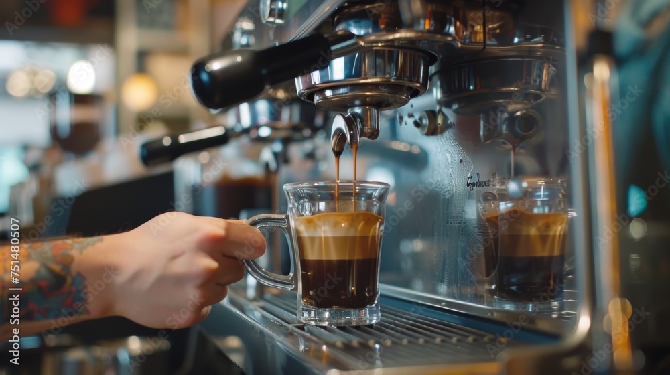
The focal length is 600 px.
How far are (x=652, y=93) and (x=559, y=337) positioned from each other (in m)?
0.18

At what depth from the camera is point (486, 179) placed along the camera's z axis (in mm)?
514

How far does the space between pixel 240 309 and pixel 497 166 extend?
29 cm

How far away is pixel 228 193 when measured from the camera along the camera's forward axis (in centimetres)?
126

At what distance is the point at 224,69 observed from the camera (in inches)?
17.1

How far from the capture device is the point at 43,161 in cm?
220

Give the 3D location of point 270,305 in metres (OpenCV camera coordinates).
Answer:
(-0.07, 0.12, 0.63)

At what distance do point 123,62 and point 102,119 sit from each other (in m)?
0.22

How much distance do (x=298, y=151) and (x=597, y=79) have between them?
0.67m

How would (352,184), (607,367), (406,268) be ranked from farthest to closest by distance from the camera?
(406,268)
(352,184)
(607,367)

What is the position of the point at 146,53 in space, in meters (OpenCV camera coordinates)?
(-0.69, -0.49, 2.20)

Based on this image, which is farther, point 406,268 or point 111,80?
point 111,80

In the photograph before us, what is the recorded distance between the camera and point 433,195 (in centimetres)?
59

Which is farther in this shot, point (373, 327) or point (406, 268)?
point (406, 268)

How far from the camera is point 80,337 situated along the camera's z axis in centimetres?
88

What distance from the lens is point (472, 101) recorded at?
20.9 inches

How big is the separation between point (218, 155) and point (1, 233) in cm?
63

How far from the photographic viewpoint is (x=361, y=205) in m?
0.52

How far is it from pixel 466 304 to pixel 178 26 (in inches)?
77.8

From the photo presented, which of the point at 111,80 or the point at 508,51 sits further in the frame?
the point at 111,80

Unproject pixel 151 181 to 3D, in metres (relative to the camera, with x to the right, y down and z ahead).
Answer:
(-0.42, -0.01, 1.37)

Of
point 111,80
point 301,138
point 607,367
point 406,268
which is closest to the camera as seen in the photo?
point 607,367

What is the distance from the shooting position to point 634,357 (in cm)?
38
